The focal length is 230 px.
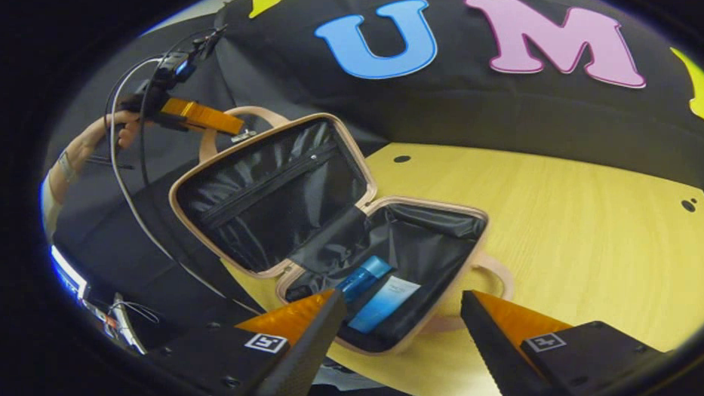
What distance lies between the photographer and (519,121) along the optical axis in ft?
1.39

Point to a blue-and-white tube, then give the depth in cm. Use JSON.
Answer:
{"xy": [385, 302], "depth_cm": 30.4}

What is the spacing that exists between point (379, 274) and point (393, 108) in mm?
525

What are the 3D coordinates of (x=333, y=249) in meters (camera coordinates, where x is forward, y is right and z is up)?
(0.409, -0.035, -0.105)

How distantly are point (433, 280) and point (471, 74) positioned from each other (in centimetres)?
52.5

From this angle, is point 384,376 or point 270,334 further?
point 384,376

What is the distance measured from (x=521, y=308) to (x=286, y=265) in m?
0.37

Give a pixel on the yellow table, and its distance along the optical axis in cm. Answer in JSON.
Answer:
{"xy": [577, 232], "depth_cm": 25.3}

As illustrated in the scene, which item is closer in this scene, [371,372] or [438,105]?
[371,372]

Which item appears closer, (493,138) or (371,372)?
(371,372)

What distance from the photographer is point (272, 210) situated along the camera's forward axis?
0.38 m

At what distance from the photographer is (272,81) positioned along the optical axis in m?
0.57

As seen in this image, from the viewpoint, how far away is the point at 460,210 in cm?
33.8

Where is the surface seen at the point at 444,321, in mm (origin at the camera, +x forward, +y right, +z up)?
(231, 111, -178)

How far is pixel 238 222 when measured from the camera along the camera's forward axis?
1.129ft

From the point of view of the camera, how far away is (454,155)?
24.05 inches

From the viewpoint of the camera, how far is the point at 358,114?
0.66 meters

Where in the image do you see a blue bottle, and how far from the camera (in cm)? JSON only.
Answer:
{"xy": [365, 278], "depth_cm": 34.9}

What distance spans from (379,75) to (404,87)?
0.08 m

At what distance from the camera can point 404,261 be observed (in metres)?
0.37
